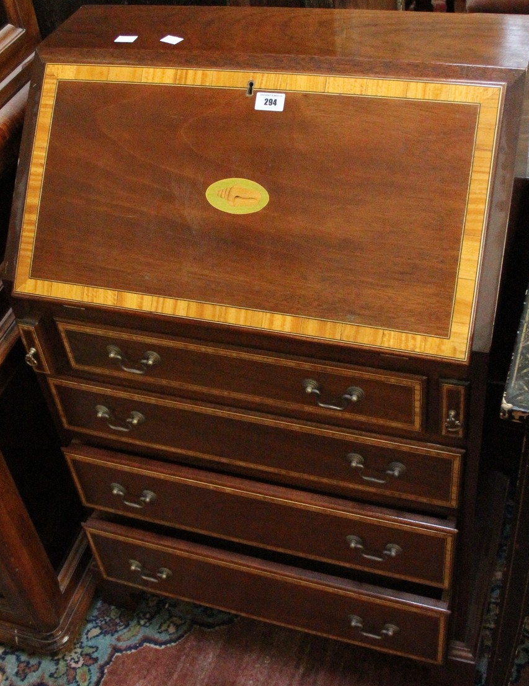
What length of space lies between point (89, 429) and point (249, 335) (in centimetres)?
44

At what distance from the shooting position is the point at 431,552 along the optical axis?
4.32 feet

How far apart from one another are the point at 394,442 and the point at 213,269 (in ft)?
1.20

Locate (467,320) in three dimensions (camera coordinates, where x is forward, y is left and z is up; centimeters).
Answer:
(105, -26, 3)

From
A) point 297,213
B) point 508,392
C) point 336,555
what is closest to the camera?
point 508,392

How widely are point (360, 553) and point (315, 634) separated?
13.0 inches

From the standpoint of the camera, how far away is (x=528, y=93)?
120 cm

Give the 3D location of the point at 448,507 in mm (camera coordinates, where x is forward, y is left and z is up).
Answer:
(1261, -282, -253)

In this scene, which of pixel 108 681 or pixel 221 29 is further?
pixel 108 681

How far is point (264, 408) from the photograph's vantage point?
1.27m

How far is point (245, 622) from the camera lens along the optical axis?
1.73m

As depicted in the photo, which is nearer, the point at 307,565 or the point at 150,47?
the point at 150,47

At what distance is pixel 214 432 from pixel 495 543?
0.73 meters

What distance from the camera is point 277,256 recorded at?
3.76ft

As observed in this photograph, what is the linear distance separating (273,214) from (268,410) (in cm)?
31

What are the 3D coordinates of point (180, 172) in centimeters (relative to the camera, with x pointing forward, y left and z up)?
(120, 12, 25)

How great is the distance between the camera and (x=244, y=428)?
4.30 feet

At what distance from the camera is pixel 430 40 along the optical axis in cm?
120

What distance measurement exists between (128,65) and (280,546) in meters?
0.83

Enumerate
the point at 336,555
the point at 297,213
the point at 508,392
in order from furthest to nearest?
the point at 336,555
the point at 297,213
the point at 508,392

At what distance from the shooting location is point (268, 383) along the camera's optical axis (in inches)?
48.3

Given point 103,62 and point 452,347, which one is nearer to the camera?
point 452,347

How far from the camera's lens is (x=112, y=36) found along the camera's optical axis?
131cm
